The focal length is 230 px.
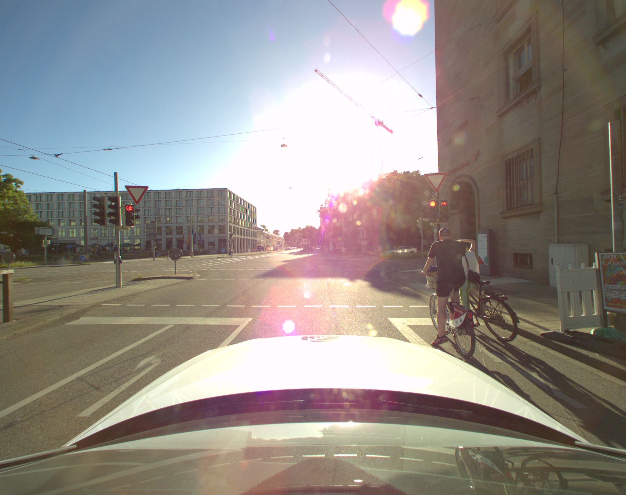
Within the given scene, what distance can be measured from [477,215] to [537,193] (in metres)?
3.09

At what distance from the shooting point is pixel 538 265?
799 centimetres

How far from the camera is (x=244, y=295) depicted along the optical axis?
24.9 feet

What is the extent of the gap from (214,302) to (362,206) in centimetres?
4520

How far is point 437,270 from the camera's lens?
368 centimetres

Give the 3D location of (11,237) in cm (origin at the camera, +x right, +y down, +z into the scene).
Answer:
(-4825, -133, 3690)

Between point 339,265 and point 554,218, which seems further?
point 339,265

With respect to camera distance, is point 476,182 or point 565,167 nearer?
point 565,167

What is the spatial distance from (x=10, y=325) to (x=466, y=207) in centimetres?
1773

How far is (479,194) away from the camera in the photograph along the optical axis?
10.9m

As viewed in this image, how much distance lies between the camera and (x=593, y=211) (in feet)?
20.8

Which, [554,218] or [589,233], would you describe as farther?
[554,218]

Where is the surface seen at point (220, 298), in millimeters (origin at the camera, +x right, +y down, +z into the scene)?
(-2952, 1585, 7139)

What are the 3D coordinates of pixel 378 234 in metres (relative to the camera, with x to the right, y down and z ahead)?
(11.98, -2.23, 46.16)

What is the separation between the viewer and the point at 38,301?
702cm

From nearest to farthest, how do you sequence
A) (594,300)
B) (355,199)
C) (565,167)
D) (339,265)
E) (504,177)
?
(594,300)
(565,167)
(504,177)
(339,265)
(355,199)

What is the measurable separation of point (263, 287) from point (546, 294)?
8.80 metres

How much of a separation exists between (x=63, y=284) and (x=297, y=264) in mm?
14407

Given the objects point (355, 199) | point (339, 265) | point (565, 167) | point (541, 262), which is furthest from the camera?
point (355, 199)

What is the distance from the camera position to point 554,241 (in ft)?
24.3

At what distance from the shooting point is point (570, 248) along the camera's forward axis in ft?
21.9

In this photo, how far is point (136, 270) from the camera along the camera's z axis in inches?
725

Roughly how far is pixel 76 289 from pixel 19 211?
154ft
